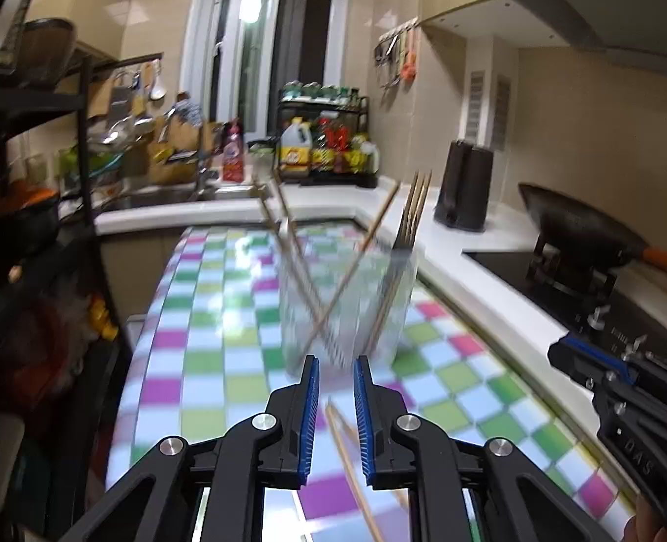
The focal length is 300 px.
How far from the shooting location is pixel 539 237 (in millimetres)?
610

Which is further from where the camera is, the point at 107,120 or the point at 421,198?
the point at 107,120

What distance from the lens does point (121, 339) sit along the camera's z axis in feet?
2.688

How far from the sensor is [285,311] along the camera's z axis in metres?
0.304

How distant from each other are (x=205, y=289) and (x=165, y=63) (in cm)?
122.0

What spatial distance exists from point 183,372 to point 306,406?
0.976 ft

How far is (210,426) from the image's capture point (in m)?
0.257

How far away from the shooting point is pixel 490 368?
0.355 meters

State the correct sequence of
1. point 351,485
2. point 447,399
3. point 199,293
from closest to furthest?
point 351,485, point 447,399, point 199,293

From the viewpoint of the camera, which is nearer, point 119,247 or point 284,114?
point 119,247

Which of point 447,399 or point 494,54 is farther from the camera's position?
point 494,54

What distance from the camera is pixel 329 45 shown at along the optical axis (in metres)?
1.212

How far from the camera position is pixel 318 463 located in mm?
236

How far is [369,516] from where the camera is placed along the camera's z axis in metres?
0.186

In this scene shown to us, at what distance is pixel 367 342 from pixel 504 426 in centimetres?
19.4

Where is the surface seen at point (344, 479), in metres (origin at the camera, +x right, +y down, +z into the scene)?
(0.009, 0.184, 0.222)

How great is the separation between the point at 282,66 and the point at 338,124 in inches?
17.21

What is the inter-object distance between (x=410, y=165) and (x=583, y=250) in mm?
725

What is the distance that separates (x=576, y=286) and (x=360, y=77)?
130.4 cm

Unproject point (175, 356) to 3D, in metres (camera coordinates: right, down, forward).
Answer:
(-0.201, 0.106, 0.335)

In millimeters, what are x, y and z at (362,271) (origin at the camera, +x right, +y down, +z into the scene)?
(30, 0, 306)

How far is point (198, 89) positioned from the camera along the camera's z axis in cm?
117.9

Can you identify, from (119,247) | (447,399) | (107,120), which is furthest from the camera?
(107,120)
